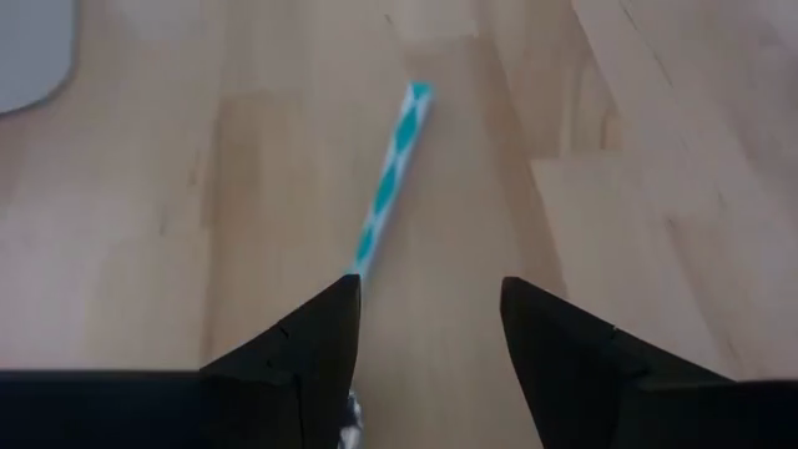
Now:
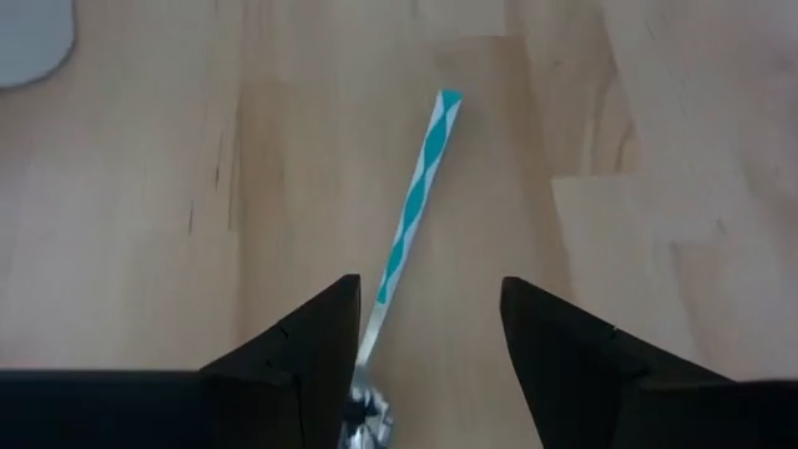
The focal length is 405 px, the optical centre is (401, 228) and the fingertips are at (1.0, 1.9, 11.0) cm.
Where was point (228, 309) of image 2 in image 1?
[195, 310]
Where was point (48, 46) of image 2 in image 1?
[47, 71]
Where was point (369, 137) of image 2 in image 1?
[339, 134]
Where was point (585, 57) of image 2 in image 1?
[558, 48]
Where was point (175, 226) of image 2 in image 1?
[148, 229]
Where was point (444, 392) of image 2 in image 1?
[422, 389]
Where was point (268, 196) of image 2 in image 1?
[240, 196]
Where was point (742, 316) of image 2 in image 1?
[753, 292]
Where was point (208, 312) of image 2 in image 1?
[175, 313]
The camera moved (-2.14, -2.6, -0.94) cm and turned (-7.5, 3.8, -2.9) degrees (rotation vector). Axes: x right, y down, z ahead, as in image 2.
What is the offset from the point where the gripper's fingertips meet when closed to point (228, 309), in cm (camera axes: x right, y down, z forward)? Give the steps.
Same point in image 1: (195, 310)
Lens distortion: small
Corrected for the turn = (195, 310) rotated by (7.5, -3.8, 2.9) degrees = (161, 247)
Shift in x = 161 - 228 = -67 px
Pixels from centre = 161 - 401 = -240 px
Depth = (focal length * move right - pixels from centre * move ahead) / shift = (405 * (-2.14) - (-240) * (-0.94)) / (-67) = (-866.7 - 225.6) / (-67) = -1092.3 / (-67) = 16.3 cm
Right of the camera = (x - centre x) * depth / focal length = (228 - 401) * 16.3 / 405 = -7.0 cm
Down from the camera = (y - centre y) * depth / focal length = (309 - 228) * 16.3 / 405 = 3.3 cm
Offset = (right, down, depth) - fingertips = (-7.0, 3.3, 16.3) - (1.0, 1.9, 11.0) = (-8.0, 1.4, 5.3) cm
Between the fingers? no
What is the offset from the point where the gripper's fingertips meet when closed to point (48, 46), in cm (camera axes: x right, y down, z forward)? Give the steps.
Same point in image 1: (47, 71)
Lens distortion: small
Corrected for the turn = (47, 71) rotated by (7.5, -3.8, 2.9) degrees = (-20, -28)
Shift in y = -28 - 46 = -74 px
Pixels from centre = -28 - 228 = -256 px
Depth = (focal length * move down - pixels from centre * move ahead) / shift = (405 * (-2.6) - (-256) * (-0.94)) / (-74) = (-1053 - 240.64) / (-74) = -1293.64 / (-74) = 17.5 cm
Right of the camera ~ -15.5 cm
Down from the camera ~ -7.9 cm
Offset = (right, down, depth) - fingertips = (-15.5, -7.9, 17.5) - (1.0, 1.9, 11.0) = (-16.5, -9.8, 6.5) cm
Between the fingers? no
